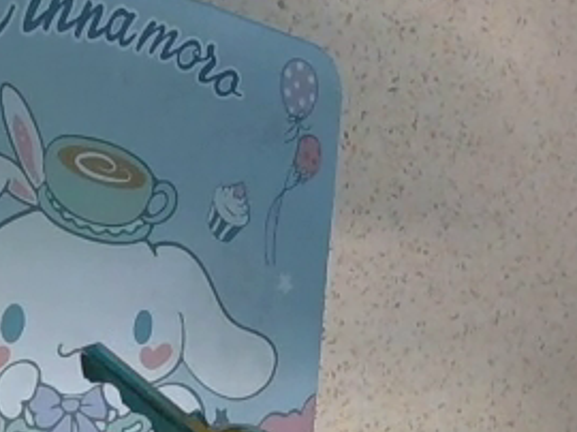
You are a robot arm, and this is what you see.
point 505,108 depth estimate	47.5 cm
point 569,7 depth estimate	53.4 cm
point 43,202 depth estimate	17.9 cm
point 163,152 depth estimate	20.3 cm
point 33,343 depth estimate	17.8 cm
point 78,58 depth estimate	18.4 cm
